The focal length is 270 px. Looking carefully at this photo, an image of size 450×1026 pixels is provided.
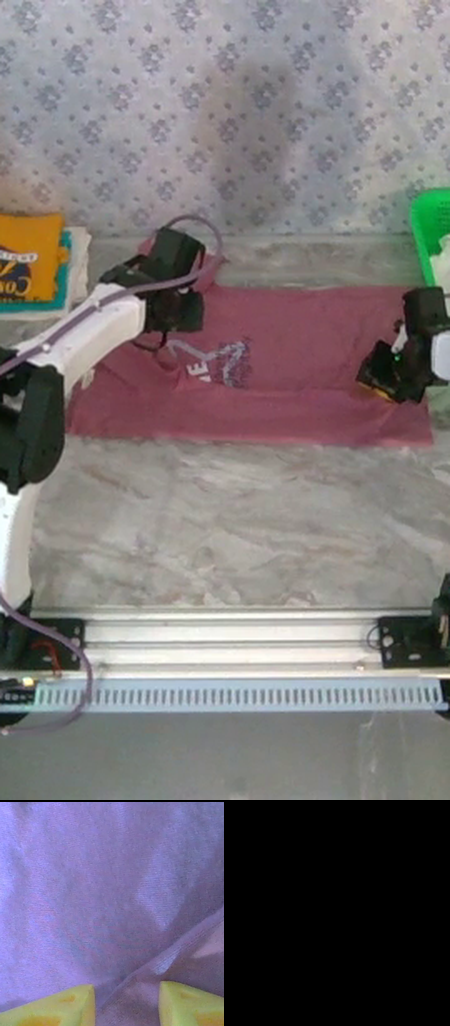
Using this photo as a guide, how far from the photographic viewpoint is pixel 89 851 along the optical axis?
95 millimetres

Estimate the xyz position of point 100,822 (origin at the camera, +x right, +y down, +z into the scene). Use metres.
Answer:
(-0.004, -0.031, 0.090)

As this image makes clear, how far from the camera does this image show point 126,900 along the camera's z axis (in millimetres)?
94

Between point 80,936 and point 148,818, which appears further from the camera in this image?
point 80,936

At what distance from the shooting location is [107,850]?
0.301ft

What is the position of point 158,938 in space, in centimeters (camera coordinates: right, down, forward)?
(1.6, 0.8, 9.3)

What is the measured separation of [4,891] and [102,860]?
0.166 ft

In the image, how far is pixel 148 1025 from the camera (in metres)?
0.104

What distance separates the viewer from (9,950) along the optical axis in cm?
12.7

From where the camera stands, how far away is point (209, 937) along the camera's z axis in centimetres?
8.5

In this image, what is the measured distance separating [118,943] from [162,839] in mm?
41

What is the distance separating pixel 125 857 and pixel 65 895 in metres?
0.029

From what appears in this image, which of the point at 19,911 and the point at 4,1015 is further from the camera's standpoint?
the point at 19,911

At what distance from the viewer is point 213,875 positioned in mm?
79

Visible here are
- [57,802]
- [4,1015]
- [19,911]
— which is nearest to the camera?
[4,1015]

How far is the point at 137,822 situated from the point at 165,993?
0.177ft

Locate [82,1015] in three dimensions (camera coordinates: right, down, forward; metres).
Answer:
(-0.008, 0.027, 0.075)

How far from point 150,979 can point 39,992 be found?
5.5cm

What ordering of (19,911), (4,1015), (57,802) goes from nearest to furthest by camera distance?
(4,1015) → (57,802) → (19,911)

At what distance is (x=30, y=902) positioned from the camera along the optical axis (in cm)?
11.4

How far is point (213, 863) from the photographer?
78mm

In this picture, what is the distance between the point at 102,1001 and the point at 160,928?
4.1cm

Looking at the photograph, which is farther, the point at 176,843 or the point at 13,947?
the point at 13,947
